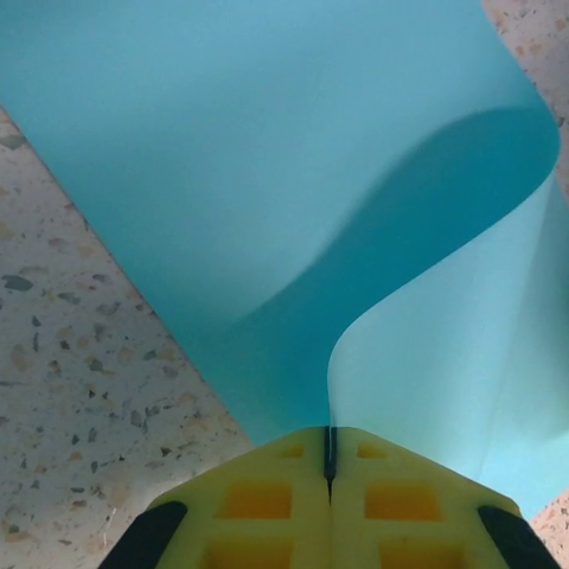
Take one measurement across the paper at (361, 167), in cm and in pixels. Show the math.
True size ≈ 10.1 cm
Edges: (161, 316), (511, 57)
Size in the image = √((511 − 161)² + (316 − 57)²) = 435 px
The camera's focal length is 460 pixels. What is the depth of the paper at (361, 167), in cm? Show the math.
Distance = focal length × true size ÷ size in the image = 460 × 10.1 ÷ 435 = 10.7 cm
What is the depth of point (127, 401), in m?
0.097
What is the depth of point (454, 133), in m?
0.109
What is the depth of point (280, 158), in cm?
9.9
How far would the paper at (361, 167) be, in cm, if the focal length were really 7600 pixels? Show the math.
Distance = focal length × true size ÷ size in the image = 7600 × 10.1 ÷ 435 = 176.5 cm
